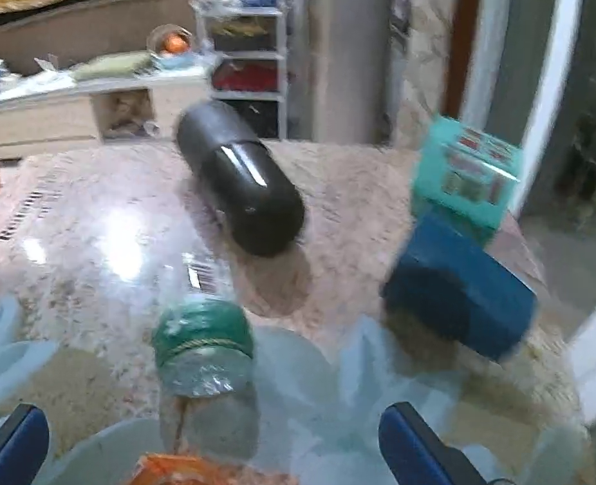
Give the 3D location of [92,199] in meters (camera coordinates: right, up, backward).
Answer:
(-0.232, 0.054, -0.408)

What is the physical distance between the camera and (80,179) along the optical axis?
43.8 centimetres

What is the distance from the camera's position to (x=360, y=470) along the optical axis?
0.22m

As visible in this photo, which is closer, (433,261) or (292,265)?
(433,261)

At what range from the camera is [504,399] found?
26.4cm

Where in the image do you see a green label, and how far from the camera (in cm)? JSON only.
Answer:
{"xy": [203, 324], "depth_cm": 22.1}

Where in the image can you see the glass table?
(83, 255)

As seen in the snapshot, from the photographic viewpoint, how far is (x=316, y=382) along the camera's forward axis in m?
0.27

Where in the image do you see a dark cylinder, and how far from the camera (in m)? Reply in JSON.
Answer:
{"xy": [245, 183], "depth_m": 0.321}

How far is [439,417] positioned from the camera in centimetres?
25.2

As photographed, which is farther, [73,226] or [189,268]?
[73,226]

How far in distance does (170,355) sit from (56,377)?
0.402 feet

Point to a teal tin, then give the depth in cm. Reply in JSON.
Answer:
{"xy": [466, 173], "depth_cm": 32.8}

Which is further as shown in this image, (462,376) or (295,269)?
(295,269)

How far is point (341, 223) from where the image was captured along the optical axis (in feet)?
1.28

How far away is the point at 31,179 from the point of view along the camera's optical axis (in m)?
0.44

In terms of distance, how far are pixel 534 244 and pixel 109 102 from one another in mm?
2159

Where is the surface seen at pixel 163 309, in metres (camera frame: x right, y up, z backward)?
(-0.084, -0.042, -0.236)

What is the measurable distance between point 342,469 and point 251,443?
6.2 cm

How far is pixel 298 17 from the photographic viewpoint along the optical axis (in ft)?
4.67

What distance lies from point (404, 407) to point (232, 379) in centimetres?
16.1
